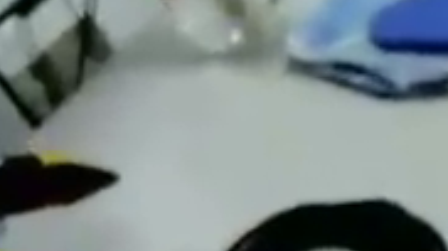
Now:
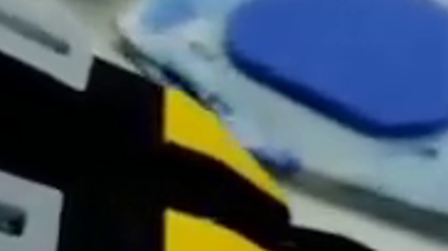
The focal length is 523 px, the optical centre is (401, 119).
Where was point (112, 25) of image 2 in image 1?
[282, 58]
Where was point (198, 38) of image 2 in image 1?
[352, 42]
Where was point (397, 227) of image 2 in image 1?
out of view
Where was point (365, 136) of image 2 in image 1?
out of view
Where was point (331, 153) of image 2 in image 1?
out of view
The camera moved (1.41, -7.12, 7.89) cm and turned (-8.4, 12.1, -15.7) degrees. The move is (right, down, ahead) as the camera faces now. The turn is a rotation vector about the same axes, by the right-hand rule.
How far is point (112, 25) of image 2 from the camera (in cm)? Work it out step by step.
In image 1: (282, 58)
Lens distortion: too large to triangulate
Depth by eye ≈ 24.3 cm
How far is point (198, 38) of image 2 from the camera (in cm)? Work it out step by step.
In image 1: (352, 42)
Lens distortion: too large to triangulate
Depth by eye ≈ 21.7 cm
